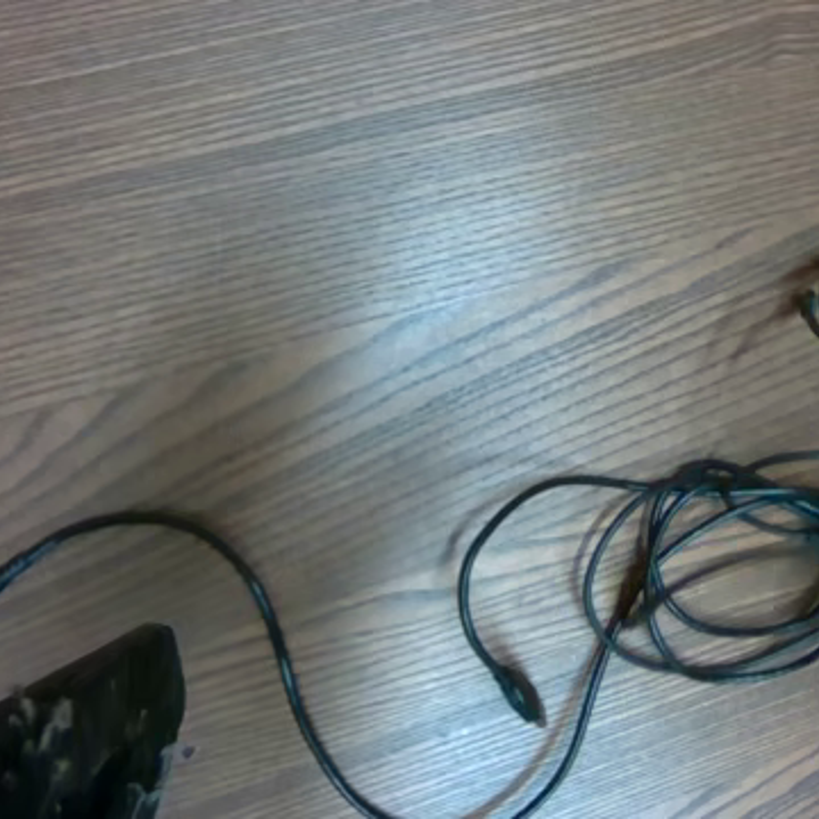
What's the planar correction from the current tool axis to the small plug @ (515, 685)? Move the gripper 3 mm left and 212 mm down.
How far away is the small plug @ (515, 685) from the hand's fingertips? That's about 290 mm.
